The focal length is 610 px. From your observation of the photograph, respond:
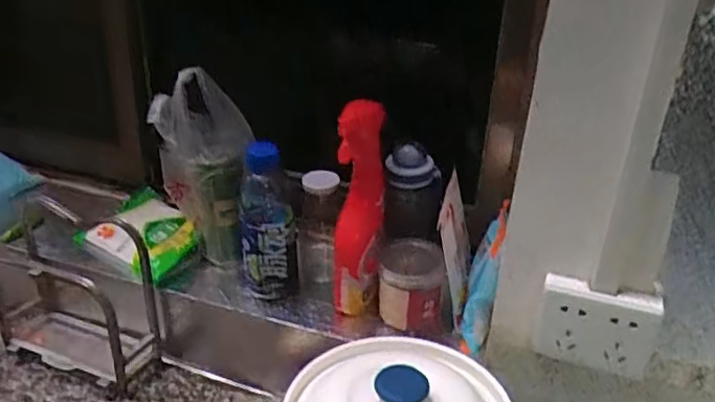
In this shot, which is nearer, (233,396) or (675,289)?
(675,289)

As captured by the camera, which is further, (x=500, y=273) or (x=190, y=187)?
(x=190, y=187)

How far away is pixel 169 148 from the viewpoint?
2.579 ft

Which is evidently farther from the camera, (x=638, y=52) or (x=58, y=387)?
(x=58, y=387)

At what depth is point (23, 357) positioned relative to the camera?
85.0cm

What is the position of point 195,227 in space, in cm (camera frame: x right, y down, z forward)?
(-23.1, 3.8, 86.7)

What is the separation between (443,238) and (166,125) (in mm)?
382

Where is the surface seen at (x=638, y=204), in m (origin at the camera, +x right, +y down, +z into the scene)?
(0.254, 0.003, 0.551)

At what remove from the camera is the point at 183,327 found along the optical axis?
33.08 inches

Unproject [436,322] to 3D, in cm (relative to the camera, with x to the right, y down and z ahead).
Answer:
(9.8, 15.2, 75.7)

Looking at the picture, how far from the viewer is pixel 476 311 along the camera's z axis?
709 millimetres

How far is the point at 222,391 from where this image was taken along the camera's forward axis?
0.83 metres

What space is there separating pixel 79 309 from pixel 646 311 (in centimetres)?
75.8

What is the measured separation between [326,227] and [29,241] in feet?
1.45

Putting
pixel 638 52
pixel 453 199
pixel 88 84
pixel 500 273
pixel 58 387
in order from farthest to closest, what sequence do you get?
1. pixel 88 84
2. pixel 58 387
3. pixel 453 199
4. pixel 500 273
5. pixel 638 52

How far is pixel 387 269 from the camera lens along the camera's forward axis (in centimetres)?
74.5

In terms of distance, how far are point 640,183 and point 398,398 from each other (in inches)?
11.31

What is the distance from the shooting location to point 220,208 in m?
0.83

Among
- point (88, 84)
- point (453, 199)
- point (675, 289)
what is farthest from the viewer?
point (88, 84)

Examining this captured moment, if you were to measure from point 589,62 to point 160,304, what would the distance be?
24.45 inches

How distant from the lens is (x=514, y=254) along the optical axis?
24.63 inches

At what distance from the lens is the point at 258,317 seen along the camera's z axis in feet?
2.58

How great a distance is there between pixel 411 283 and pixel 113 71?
23.58 inches
